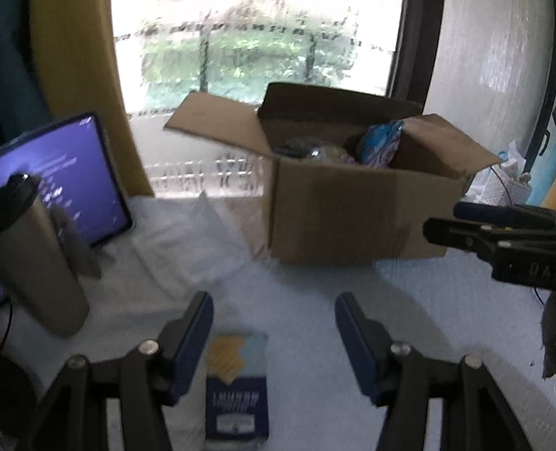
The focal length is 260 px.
Do you think the spot at 340,419 or the open cardboard box seen at 342,218 is closer to the camera? -> spot at 340,419
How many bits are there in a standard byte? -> Eight bits
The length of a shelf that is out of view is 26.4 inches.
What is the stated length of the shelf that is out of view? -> 26.4 inches
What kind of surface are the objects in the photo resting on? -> The objects are resting on a flat surface with a pale, greyish covering.
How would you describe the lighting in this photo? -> The interior is rather dim, with bright daylight coming through the window behind.
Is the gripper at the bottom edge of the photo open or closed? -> It is open.
